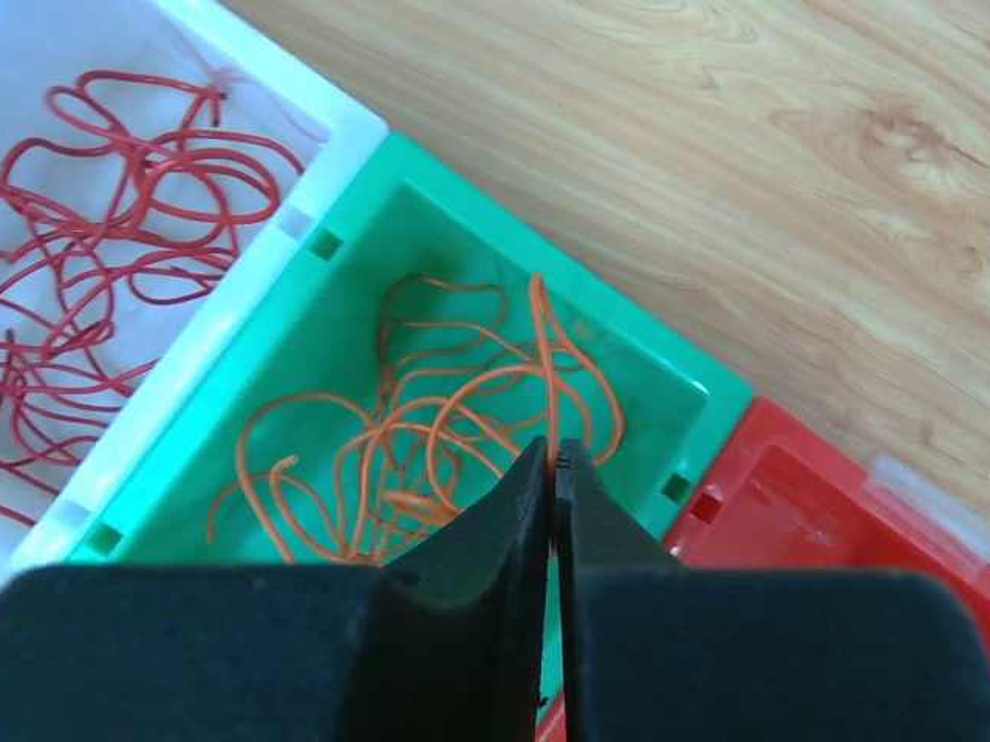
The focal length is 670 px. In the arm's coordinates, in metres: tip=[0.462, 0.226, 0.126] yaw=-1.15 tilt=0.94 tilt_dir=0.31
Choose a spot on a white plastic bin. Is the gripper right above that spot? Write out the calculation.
White plastic bin: at (19, 47)
Where the gripper would land: (531, 436)
Offset right in the image ≈ -0.174 m
Offset up in the image ≈ 0.132 m
Image right, in the arm's axes = (cos(yaw), sin(yaw)) = (cos(-1.15), sin(-1.15)) = (0.408, -0.913)
Image up, in the arm's axes = (-sin(yaw), cos(yaw)) = (0.913, 0.408)
Move = offset right × image right + offset up × image up = -0.174 × (0.408, -0.913) + 0.132 × (0.913, 0.408) = (0.050, 0.213) m
Goal = tip + move = (0.462, 0.226) + (0.050, 0.213) = (0.512, 0.439) m
Distance to move = √(0.050² + 0.213²) = 0.219 m
Lined up (within 0.02 m)? 0.219 ≥ 0.02, so no
